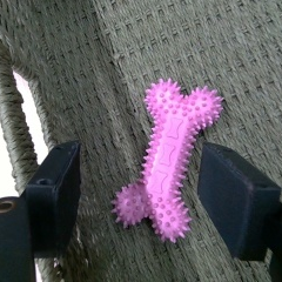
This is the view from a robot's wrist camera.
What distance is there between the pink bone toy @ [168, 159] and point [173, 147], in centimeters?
0.9 cm.

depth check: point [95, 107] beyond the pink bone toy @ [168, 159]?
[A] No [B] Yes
B

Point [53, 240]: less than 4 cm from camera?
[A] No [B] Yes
A

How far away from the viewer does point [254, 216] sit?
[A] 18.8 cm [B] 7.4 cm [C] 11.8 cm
B

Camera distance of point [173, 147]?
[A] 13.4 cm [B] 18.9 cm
B

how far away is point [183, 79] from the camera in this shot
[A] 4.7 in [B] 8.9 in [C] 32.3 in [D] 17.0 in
B

